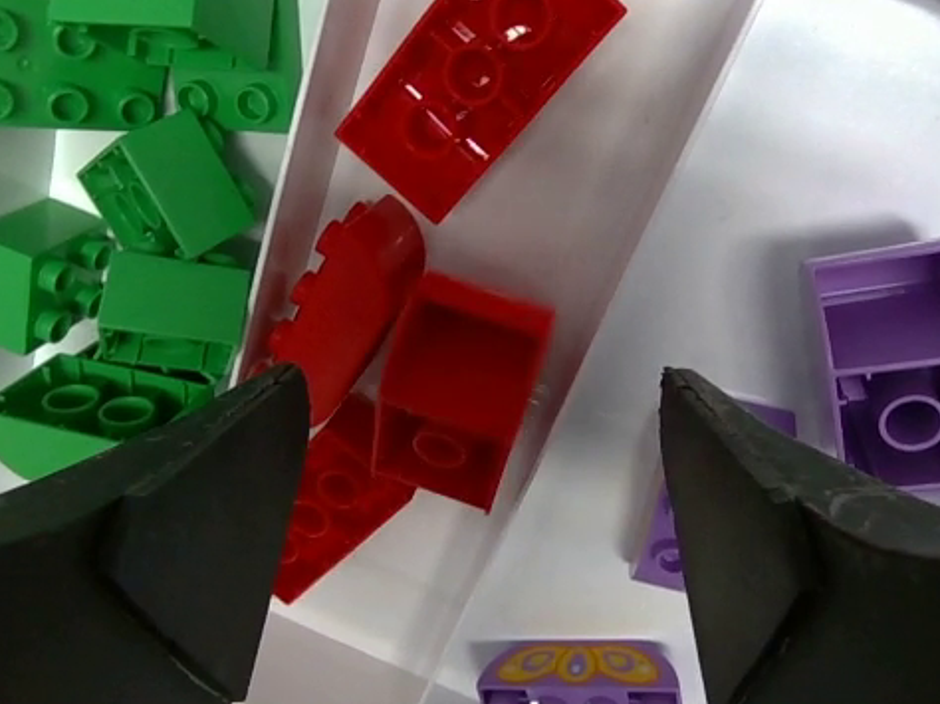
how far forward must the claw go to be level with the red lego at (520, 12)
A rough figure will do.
7 cm

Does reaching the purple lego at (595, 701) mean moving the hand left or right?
right

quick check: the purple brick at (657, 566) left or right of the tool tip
right

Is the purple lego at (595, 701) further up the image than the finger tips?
no

